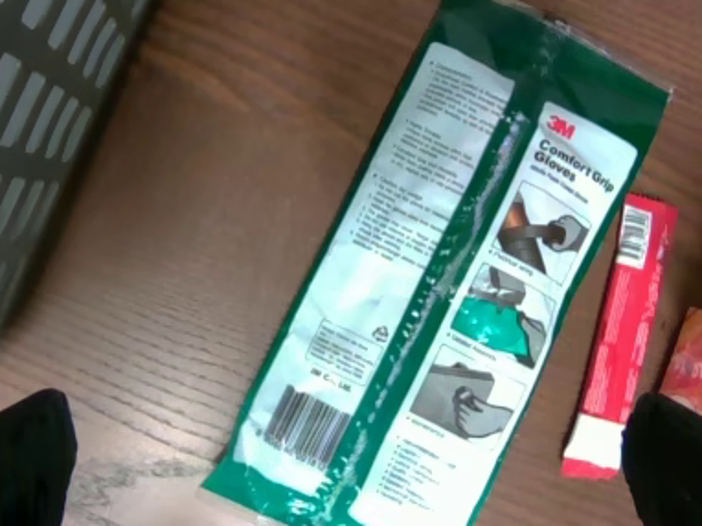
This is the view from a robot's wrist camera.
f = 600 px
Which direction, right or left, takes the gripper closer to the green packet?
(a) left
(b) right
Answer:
b
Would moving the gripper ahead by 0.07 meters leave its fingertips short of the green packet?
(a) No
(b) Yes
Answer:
b
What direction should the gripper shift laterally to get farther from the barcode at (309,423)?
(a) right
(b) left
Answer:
a
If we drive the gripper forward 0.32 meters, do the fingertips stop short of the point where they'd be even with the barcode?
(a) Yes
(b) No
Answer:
b
